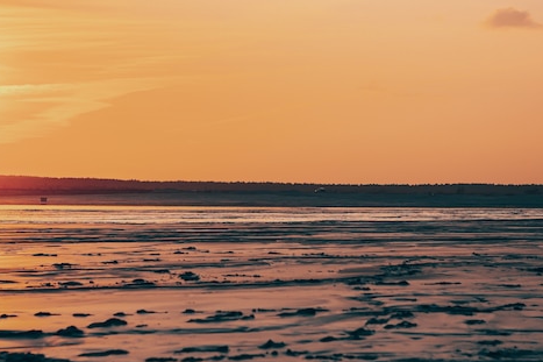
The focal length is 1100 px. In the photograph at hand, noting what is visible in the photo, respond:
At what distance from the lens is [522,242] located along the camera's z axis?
1977 inches

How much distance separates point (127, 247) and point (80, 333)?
24.9 meters

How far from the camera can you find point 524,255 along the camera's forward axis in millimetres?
41222

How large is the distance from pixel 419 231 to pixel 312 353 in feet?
147

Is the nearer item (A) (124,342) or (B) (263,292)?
(A) (124,342)

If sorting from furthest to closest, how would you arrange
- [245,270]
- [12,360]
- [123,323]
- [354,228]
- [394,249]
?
[354,228], [394,249], [245,270], [123,323], [12,360]

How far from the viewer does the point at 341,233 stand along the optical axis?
5847 cm

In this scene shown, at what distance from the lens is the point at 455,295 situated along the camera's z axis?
26643mm

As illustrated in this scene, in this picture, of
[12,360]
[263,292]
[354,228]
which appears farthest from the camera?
[354,228]

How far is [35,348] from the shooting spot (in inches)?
714

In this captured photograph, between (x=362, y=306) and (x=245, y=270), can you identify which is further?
(x=245, y=270)

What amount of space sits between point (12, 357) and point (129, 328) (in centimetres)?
356

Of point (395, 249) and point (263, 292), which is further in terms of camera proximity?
point (395, 249)

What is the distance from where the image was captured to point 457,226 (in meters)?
69.2

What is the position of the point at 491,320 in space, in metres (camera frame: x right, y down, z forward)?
(4.38, 2.78, 21.94)

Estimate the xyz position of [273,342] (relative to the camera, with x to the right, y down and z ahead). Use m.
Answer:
(0.04, 2.75, 18.70)

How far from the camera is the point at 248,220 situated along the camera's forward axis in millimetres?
76620

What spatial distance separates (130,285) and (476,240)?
1059 inches

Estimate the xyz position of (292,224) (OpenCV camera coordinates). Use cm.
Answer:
(134, 276, 7047)

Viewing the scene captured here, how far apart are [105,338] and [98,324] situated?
5.67 ft

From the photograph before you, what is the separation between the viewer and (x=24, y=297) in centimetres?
2586

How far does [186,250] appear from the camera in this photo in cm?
4266

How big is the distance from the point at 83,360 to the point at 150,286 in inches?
446
